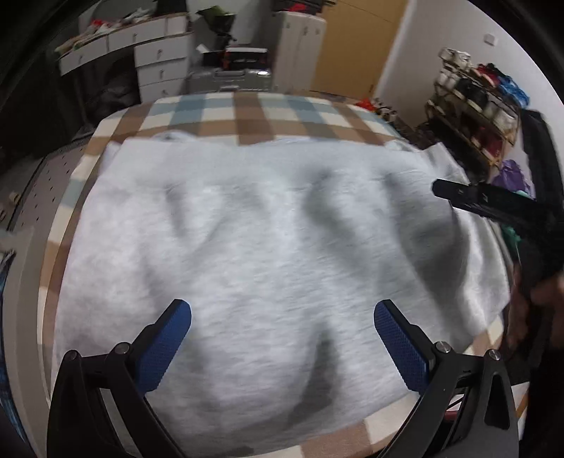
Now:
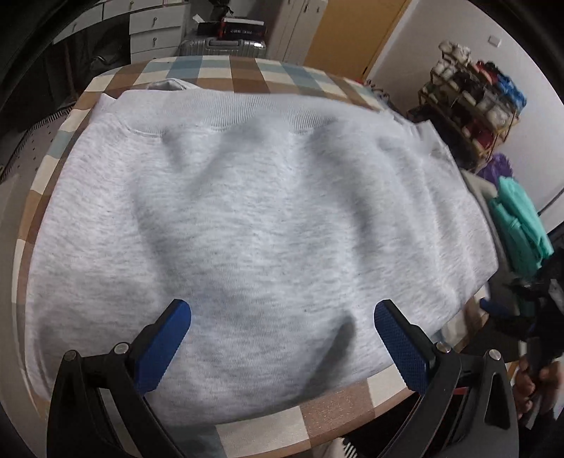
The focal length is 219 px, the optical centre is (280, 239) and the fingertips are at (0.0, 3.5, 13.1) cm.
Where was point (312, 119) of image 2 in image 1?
[311, 173]
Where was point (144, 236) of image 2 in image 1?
[155, 301]
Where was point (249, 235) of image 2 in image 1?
[246, 304]
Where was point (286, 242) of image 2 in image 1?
[282, 308]
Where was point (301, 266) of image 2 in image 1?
[296, 329]
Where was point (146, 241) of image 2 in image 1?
[157, 306]
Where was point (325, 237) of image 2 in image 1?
[321, 302]
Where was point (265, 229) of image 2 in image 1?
[262, 297]
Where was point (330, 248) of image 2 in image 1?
[325, 312]
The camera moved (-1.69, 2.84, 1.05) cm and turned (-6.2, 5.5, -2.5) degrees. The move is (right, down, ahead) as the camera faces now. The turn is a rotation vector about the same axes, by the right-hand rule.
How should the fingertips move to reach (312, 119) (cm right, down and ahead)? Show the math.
In image 1: (311, 173)
Lens distortion: too large to triangulate
Depth ≈ 20.0 cm
Right of the camera ≈ 3.4 cm
Down from the camera ≈ -12.4 cm
Offset = (right, down, depth) - fingertips = (3.4, -12.4, 20.0) - (0.0, 3.5, 13.1) = (3.4, -15.9, 6.9) cm
Between the fingers? no
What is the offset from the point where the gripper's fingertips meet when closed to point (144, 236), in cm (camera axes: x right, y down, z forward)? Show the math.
In image 1: (155, 301)
Lens distortion: too large to triangulate
Depth ≈ 11.6 cm
Right of the camera ≈ -8.3 cm
Down from the camera ≈ -0.2 cm
Offset = (right, down, depth) - fingertips = (-8.3, -0.2, 11.6) - (0.0, 3.5, 13.1) = (-8.3, -3.7, -1.5) cm
Between the fingers? no
